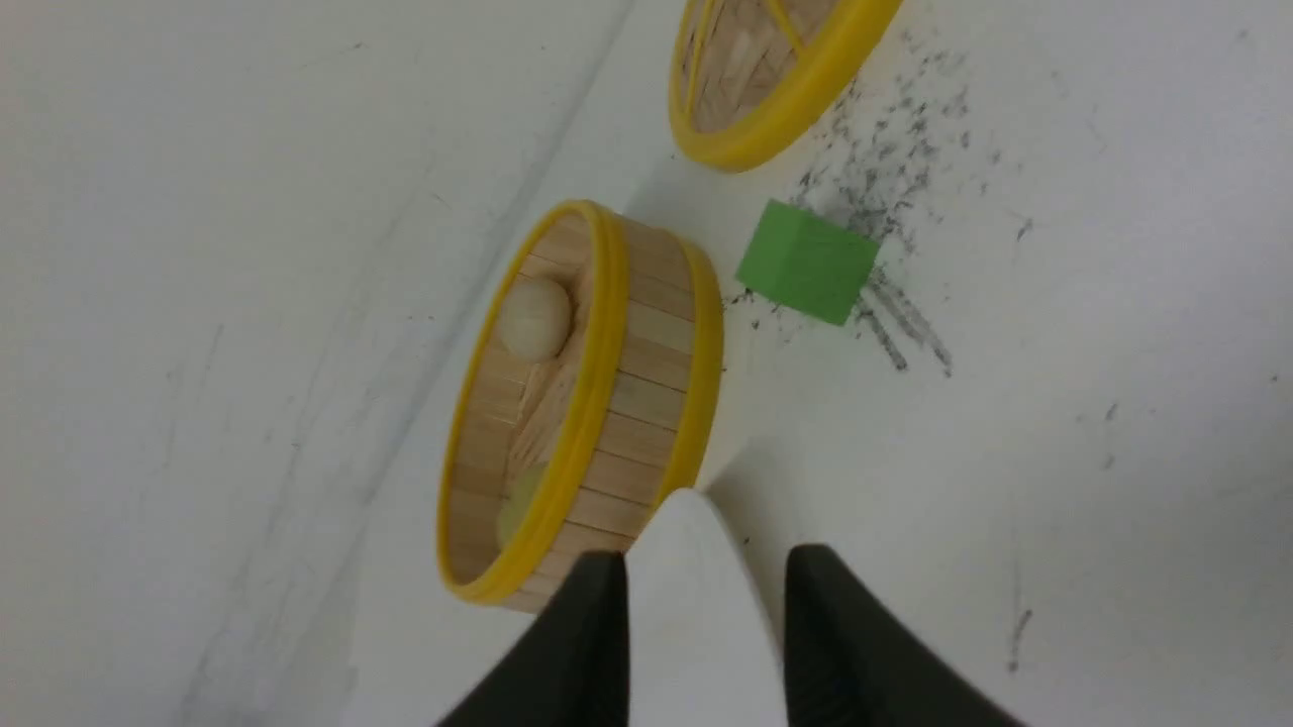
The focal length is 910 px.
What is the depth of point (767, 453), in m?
0.365
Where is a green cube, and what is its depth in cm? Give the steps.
Pixel: (805, 264)
Endpoints: (753, 240), (861, 288)
Apparent span = sqrt((861 - 753)^2 + (288 - 240)^2) = 118 px
True span ≈ 4.4 cm
Distance from the camera = focal length * true span / apparent span = 910 * 4.4 / 118 = 33.9 cm
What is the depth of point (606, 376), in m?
0.392
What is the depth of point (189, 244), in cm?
84.7
